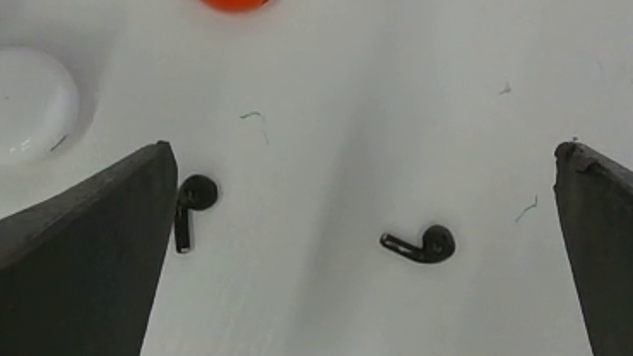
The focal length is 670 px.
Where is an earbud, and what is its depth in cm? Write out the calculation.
Position in the image: (438, 245)
Opposite edges: (382, 244), (454, 244)
Apparent size = 454 - 382 = 72 px
True size ≈ 3.1 cm
Distance = focal length × true size / apparent size = 670 × 3.1 / 72 = 28.8 cm
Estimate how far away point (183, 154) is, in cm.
29.1
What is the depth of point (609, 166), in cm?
12.6
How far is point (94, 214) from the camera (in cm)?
10.5
